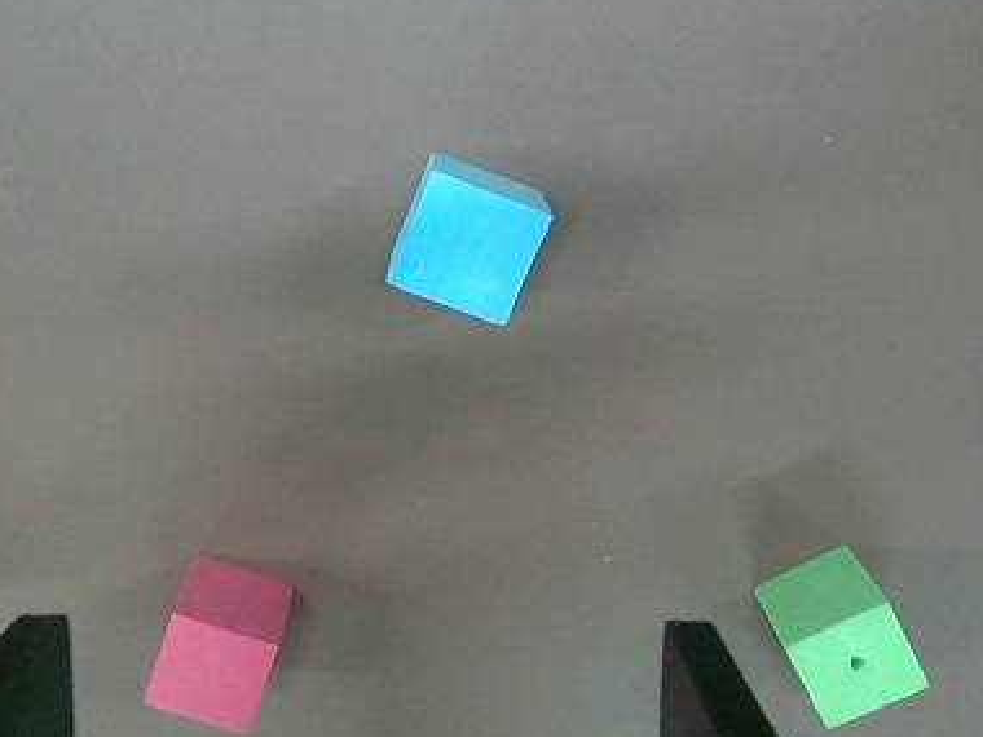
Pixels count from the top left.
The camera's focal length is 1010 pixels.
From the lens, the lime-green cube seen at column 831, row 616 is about 54 cm away.
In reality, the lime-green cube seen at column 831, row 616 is 6 cm wide.
